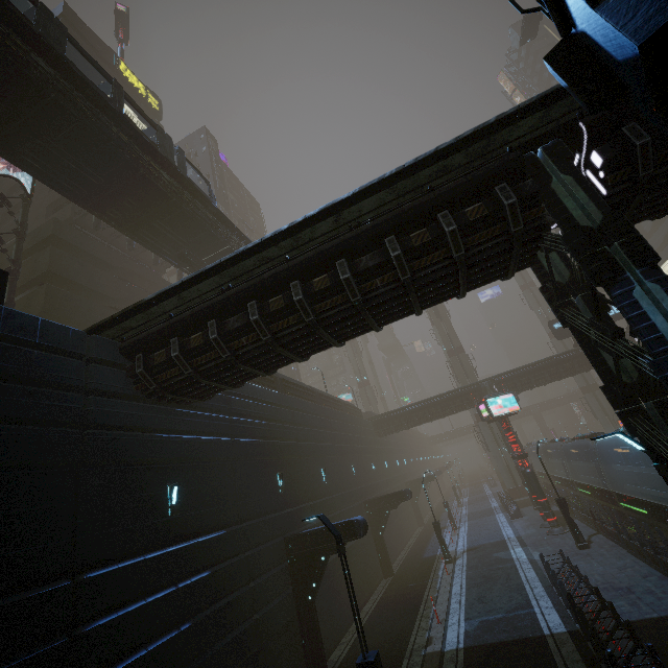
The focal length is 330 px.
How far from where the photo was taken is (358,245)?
8.45 m

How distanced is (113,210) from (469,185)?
19483 millimetres

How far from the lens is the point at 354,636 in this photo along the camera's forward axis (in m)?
15.5

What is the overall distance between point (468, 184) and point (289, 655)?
16.6 m

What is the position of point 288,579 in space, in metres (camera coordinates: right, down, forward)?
(-1.84, 9.96, 13.54)

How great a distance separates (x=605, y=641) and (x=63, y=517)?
13.6 meters

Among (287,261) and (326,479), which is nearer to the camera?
(287,261)

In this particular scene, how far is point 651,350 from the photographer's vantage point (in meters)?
6.08

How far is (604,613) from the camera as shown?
1027cm

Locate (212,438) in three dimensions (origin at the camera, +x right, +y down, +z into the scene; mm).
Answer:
(-4582, 3953, 12586)

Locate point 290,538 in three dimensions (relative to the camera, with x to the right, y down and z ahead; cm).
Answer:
(-184, 867, 1420)

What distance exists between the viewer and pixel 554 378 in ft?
107

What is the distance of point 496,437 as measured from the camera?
4144 centimetres

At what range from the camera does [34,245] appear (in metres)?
22.4

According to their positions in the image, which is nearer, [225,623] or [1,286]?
[1,286]

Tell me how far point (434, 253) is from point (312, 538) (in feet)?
40.6

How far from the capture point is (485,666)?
10648 millimetres

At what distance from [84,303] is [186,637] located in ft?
68.7

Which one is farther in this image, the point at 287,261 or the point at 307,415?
the point at 307,415

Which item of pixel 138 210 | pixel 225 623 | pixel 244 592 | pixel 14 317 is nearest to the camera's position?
pixel 14 317

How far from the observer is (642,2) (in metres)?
2.10

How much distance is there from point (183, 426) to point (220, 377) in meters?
2.59

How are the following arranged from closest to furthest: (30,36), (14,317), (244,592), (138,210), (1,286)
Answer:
(14,317) < (1,286) < (244,592) < (30,36) < (138,210)
